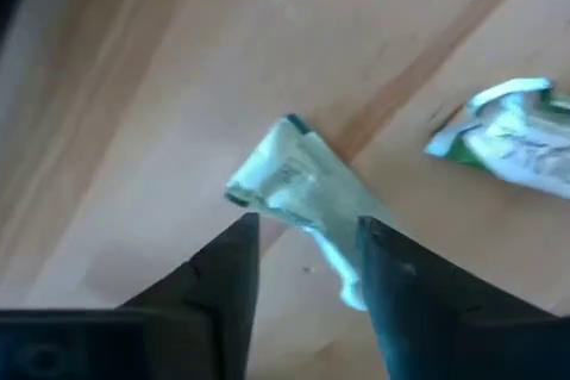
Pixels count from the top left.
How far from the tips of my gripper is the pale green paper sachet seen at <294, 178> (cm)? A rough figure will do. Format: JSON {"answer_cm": 2}
